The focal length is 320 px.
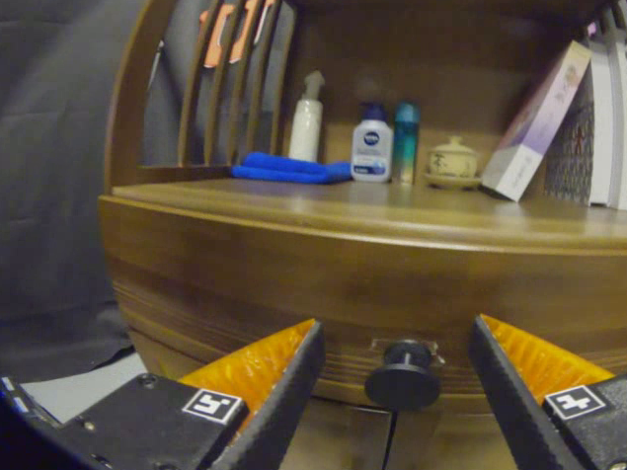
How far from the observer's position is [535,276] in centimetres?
12.9

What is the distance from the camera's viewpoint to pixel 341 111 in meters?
0.49

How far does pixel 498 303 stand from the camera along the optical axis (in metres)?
0.14

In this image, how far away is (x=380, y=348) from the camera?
16.7 centimetres

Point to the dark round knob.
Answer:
(403,374)

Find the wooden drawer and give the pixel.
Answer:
[410,301]

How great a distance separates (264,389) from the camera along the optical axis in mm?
97

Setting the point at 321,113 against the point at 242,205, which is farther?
the point at 321,113

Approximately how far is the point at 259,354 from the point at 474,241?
11.6 centimetres

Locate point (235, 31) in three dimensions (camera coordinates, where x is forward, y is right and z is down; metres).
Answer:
(0.333, -0.129, -0.299)

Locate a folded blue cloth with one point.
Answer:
(288, 167)

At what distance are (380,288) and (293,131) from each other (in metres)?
0.39

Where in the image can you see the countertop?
(311, 206)

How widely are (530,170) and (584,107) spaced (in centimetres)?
13.8

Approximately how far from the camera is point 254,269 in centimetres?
18.2

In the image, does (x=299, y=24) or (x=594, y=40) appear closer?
(x=594, y=40)

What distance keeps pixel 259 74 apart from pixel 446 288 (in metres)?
0.43

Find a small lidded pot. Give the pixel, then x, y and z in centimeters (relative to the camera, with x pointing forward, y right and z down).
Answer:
[451, 161], at (37.4, 17.7, -10.9)

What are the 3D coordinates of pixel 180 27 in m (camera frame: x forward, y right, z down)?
(0.866, -0.587, -0.836)

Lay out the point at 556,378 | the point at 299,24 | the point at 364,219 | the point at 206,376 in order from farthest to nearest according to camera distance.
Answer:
the point at 299,24 > the point at 364,219 > the point at 206,376 > the point at 556,378

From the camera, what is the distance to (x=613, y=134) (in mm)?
216

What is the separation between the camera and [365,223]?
16.3cm
